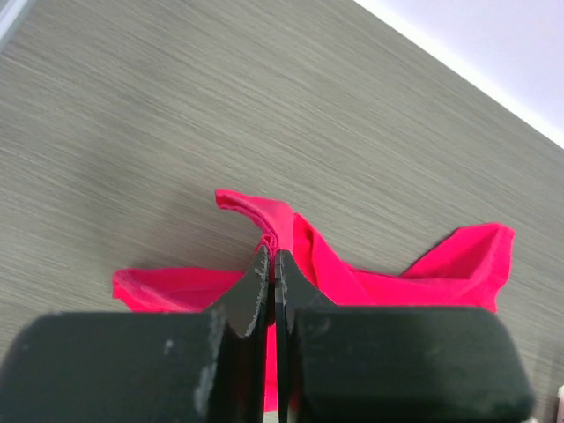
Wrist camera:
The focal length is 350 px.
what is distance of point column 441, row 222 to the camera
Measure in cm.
55.0 cm
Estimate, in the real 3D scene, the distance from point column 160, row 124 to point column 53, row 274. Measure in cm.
20.0 cm
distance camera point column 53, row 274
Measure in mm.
352 mm
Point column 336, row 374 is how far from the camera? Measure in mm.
31 mm
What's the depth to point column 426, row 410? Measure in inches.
1.1 in
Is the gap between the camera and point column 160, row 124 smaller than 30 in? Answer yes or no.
yes
